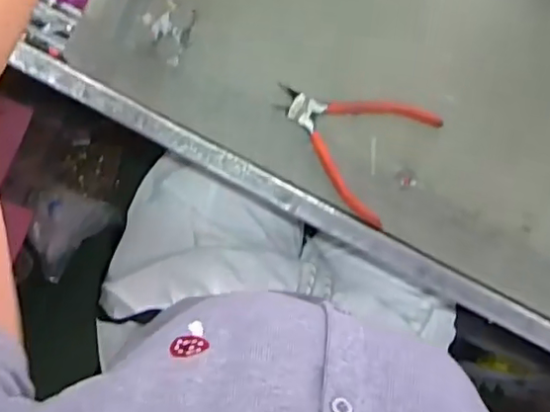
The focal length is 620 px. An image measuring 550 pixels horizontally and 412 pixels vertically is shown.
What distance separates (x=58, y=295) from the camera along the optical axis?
4.344 ft

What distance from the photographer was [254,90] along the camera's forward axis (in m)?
0.558

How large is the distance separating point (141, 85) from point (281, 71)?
0.416 ft

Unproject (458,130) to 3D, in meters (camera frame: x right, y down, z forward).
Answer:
(0.167, -0.068, 0.558)

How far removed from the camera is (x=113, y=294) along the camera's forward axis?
63.1 cm

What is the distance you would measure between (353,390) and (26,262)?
1111 millimetres

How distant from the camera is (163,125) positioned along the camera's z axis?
0.558 m

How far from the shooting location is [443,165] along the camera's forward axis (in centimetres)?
56.4

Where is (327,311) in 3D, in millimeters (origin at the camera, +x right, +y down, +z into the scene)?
(31, 63, 364)

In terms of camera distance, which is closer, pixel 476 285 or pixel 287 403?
pixel 287 403

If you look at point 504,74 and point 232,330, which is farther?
point 504,74

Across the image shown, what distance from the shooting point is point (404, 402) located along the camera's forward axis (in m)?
0.320

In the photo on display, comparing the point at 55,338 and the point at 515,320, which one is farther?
the point at 55,338

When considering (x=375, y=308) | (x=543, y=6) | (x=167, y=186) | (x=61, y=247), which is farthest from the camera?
(x=61, y=247)

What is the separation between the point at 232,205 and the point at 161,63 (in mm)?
177

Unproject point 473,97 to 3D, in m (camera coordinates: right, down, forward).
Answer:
(0.180, -0.099, 0.558)

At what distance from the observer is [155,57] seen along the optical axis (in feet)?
1.841

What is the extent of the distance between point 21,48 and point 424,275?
1.396ft

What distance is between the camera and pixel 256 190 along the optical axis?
22.17 inches

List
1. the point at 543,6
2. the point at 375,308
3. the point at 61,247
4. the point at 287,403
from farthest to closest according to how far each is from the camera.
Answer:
the point at 61,247 > the point at 375,308 > the point at 543,6 > the point at 287,403

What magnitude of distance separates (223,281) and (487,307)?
0.806ft

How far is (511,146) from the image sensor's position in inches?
22.15

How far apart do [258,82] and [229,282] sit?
188 millimetres
